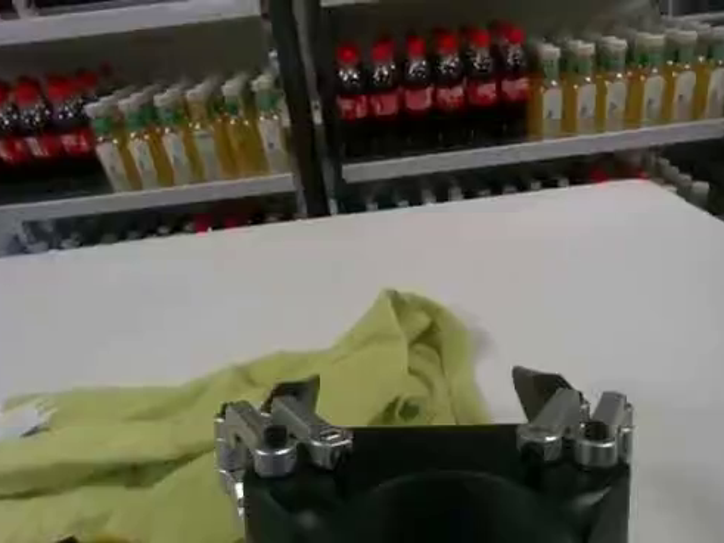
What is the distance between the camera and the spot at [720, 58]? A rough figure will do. 100 cm
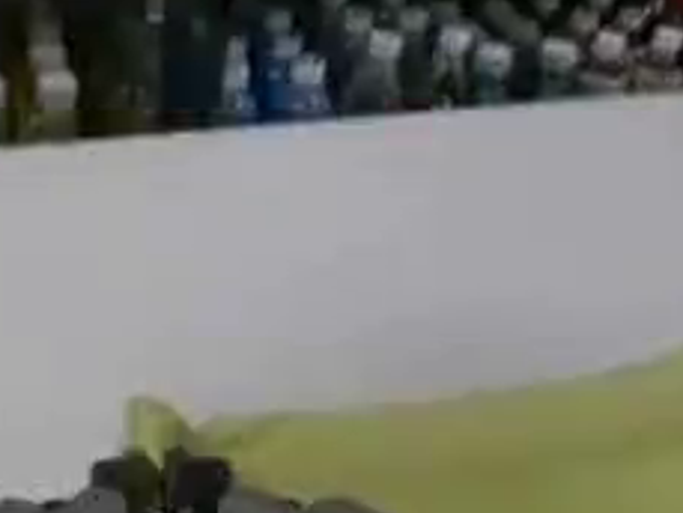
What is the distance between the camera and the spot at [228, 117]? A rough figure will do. 100 cm
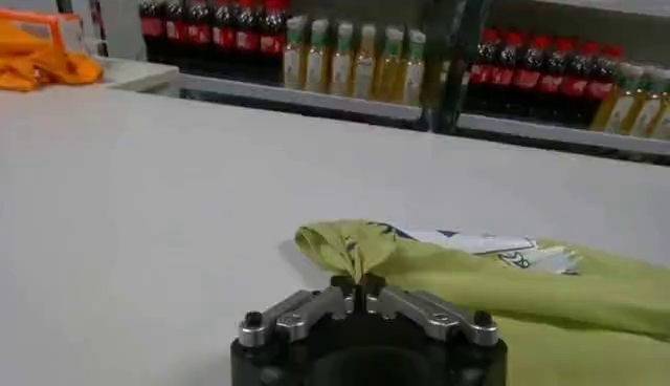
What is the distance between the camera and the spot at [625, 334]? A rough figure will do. 22 cm
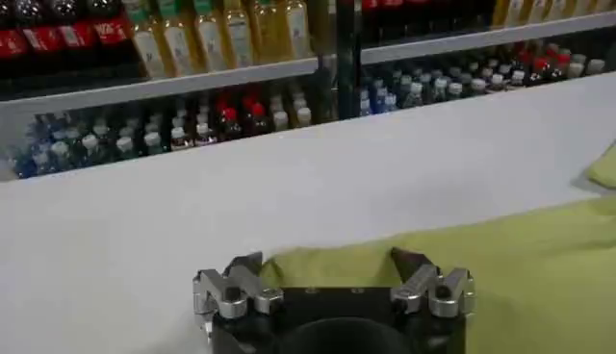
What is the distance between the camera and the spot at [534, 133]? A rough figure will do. 34 cm
